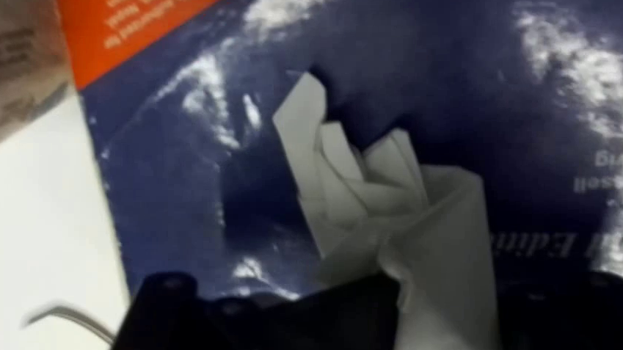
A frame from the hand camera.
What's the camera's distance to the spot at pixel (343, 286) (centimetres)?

13.3

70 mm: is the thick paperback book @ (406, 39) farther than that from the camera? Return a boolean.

True

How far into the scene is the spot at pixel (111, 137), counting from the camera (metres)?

0.154

